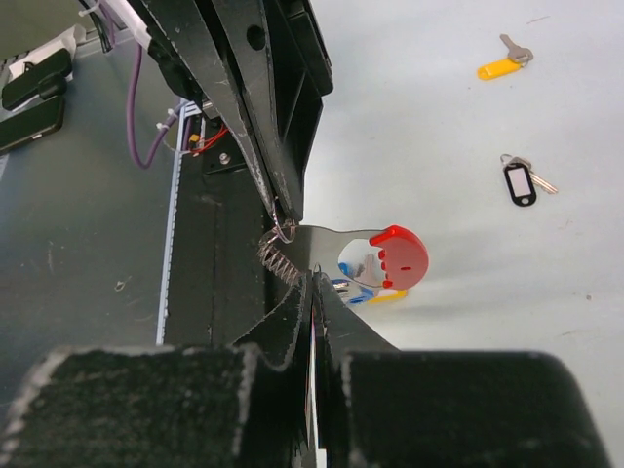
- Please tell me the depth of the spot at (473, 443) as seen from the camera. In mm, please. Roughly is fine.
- roughly 29 millimetres
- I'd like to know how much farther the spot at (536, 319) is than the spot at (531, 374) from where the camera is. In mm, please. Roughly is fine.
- roughly 286 millimetres
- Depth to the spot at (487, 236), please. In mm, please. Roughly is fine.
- roughly 360 millimetres
